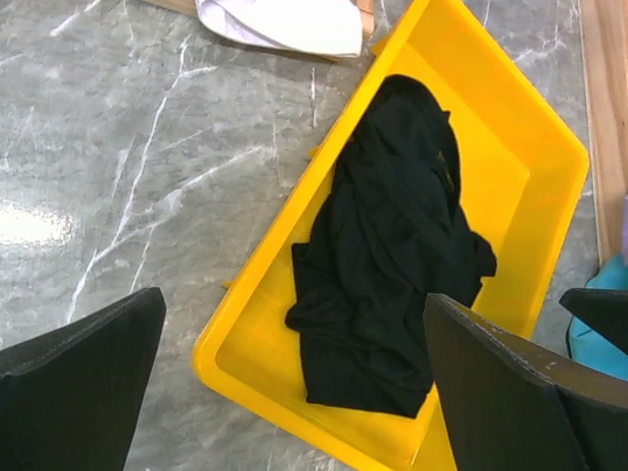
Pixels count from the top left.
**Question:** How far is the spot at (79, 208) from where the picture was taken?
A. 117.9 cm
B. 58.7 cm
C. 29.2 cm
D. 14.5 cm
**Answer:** C. 29.2 cm

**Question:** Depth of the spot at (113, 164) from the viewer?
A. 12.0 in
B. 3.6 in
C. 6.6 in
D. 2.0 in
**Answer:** A. 12.0 in

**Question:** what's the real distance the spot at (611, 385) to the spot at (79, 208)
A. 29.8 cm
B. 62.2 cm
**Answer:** A. 29.8 cm

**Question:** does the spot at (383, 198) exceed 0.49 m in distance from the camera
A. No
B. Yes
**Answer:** A. No

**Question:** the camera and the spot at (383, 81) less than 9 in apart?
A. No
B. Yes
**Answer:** A. No

